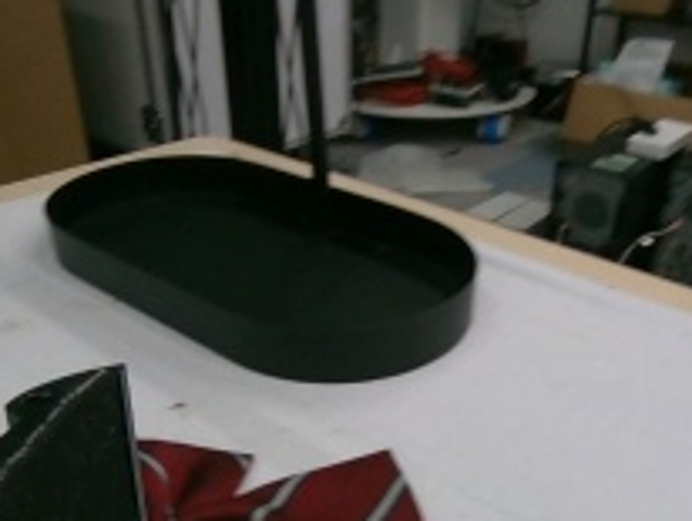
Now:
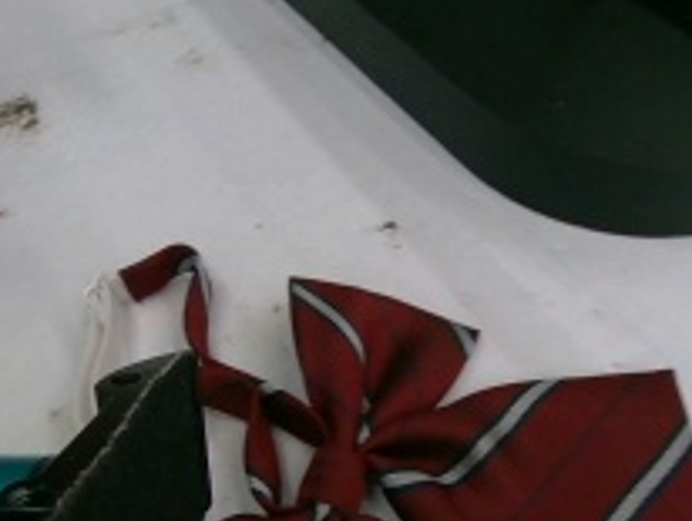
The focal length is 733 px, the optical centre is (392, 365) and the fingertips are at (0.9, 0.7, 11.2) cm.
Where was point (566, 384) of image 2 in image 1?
[317, 472]
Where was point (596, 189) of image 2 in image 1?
[321, 352]
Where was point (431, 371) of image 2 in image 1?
[218, 482]
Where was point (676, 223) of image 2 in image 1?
[382, 366]
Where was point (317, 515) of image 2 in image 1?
out of view
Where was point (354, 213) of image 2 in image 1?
[150, 402]
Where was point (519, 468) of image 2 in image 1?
out of view
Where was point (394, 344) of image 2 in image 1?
[189, 470]
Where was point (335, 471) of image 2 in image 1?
out of view
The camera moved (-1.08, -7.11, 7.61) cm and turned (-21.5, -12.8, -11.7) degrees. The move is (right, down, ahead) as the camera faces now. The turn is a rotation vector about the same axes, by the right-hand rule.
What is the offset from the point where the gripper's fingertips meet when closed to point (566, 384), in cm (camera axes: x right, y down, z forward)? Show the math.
Match in image 1: (317, 472)
Lens distortion: small
Corrected for the turn = (317, 472) rotated by (21.5, 12.8, 11.7) degrees = (491, 193)
Parallax in y = 193 - 384 = -191 px
Pixels from centre = 193 - 365 = -172 px
Depth = (focal length * move down - pixels from centre * move ahead) / parallax = (733 * (-7.11) - (-172) * 7.61) / (-191) = (-5211.63 - (-1308.92)) / (-191) = -3902.71 / (-191) = 20.4 cm
Right of the camera = (x - centre x) * depth / focal length = (566 - 392) * 20.4 / 733 = 4.8 cm
Down from the camera = (y - centre y) * depth / focal length = (384 - 365) * 20.4 / 733 = 0.5 cm
Offset = (right, down, depth) - fingertips = (4.8, 0.5, 20.4) - (0.9, 0.7, 11.2) = (3.9, -0.2, 9.2) cm
If I closed now, would that point be between the fingertips? no
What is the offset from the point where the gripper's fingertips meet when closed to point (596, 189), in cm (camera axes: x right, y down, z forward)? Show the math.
Match in image 1: (321, 352)
Lens distortion: small
Corrected for the turn = (321, 352) rotated by (21.5, 12.8, 11.7) degrees = (522, 63)
Parallax in y = 63 - 189 = -126 px
Pixels from centre = 63 - 365 = -302 px
Depth = (focal length * move down - pixels from centre * move ahead) / parallax = (733 * (-7.11) - (-302) * 7.61) / (-126) = (-5211.63 - (-2298.22)) / (-126) = -2913.41 / (-126) = 23.1 cm
Right of the camera = (x - centre x) * depth / focal length = (596 - 392) * 23.1 / 733 = 6.4 cm
Down from the camera = (y - centre y) * depth / focal length = (189 - 365) * 23.1 / 733 = -5.5 cm
Offset = (right, down, depth) - fingertips = (6.4, -5.5, 23.1) - (0.9, 0.7, 11.2) = (5.5, -6.2, 11.9) cm
If I closed now, would that point be between the fingertips? no
